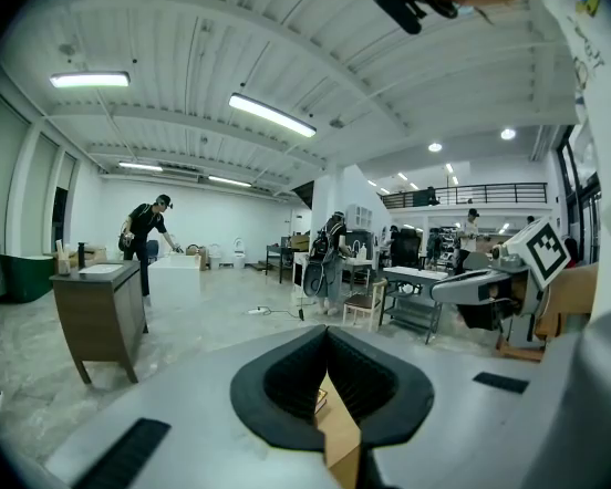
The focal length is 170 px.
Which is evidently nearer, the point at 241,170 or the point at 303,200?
the point at 241,170

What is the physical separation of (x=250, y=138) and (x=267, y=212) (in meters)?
3.500

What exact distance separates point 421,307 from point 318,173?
340.0 centimetres

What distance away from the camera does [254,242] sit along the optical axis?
5.796 metres

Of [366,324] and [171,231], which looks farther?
[171,231]

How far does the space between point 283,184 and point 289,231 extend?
2.101 m

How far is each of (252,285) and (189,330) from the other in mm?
1956

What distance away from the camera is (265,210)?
591.2 centimetres

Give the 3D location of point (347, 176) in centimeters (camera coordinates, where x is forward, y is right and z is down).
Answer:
(427.8, 111.1, -187.7)

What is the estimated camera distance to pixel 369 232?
3.010 metres

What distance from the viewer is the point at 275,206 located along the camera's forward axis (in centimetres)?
608.4

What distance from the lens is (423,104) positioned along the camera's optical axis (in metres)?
1.416

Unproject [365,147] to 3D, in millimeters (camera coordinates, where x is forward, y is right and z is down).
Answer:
(2541, 1017, -1699)

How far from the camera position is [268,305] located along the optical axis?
8.177 ft

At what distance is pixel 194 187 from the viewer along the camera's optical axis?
453.6 cm

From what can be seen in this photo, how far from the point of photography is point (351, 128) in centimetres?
226.4

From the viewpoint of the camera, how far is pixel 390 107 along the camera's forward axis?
1.648 metres

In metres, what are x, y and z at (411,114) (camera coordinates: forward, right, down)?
(1.658, 1.392, -1.801)

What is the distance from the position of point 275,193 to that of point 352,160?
3.327 meters

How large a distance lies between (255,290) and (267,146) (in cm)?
272.2

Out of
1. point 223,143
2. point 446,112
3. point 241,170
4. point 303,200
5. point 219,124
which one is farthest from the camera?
point 303,200

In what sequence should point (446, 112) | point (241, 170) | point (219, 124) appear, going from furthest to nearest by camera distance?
1. point (241, 170)
2. point (219, 124)
3. point (446, 112)

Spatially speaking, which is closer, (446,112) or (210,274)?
(446,112)
